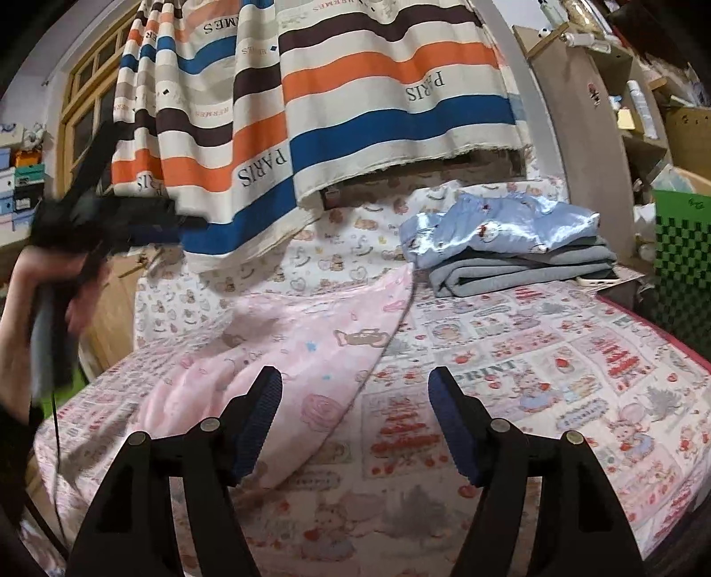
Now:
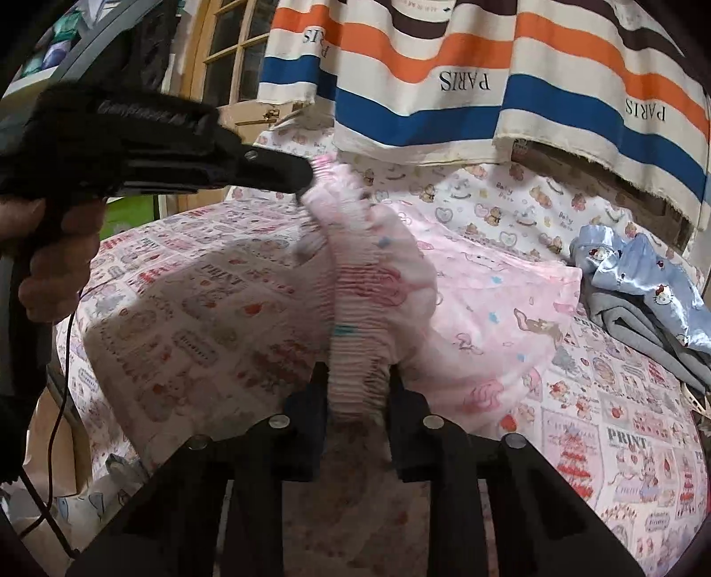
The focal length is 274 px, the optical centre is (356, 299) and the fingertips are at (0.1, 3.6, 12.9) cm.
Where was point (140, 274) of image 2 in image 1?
[88, 427]
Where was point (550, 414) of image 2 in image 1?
[373, 396]
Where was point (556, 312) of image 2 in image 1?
[384, 313]
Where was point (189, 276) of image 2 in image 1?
[119, 417]
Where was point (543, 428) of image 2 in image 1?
[363, 410]
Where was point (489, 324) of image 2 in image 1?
[308, 355]
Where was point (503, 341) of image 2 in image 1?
[319, 363]
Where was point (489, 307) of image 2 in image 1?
[307, 341]
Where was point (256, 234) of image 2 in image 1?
[156, 370]
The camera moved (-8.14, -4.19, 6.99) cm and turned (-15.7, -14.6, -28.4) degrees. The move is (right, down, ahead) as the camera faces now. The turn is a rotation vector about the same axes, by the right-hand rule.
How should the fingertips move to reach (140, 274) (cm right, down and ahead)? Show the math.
Match in image 1: (88, 427)
Lens distortion: too large to triangulate
Depth: about 20.5 cm
Right of the camera: about -21.1 cm
Down from the camera: about -2.4 cm
Offset = (right, down, depth) - fingertips = (-21.1, -2.4, 20.5) - (0.1, 3.6, 12.9) = (-21.2, -6.0, 7.6) cm
Would closing now pinch that exact spot? no
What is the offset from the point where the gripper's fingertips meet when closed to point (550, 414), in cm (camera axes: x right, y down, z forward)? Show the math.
Match in image 1: (373, 396)
Lens distortion: too large to triangulate
Depth: about 12.4 cm
Right of the camera: about 11.8 cm
Down from the camera: about 7.0 cm
Offset = (right, down, depth) - fingertips = (11.8, 7.0, 12.4) - (0.1, 3.6, 12.9) = (11.7, 3.4, -0.5) cm
Would closing now pinch that exact spot? no
